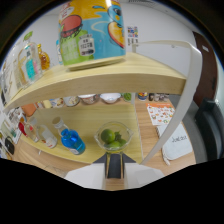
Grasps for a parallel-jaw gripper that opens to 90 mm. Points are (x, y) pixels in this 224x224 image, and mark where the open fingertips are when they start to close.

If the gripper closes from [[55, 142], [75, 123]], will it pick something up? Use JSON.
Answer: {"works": true}

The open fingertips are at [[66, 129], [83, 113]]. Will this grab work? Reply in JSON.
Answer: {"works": false, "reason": "finger_hits_object"}

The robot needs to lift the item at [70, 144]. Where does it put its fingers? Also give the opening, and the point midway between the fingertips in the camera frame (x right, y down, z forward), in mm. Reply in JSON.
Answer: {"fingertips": [[55, 139], [74, 125]], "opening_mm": 46, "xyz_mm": [-85, 36, 137]}

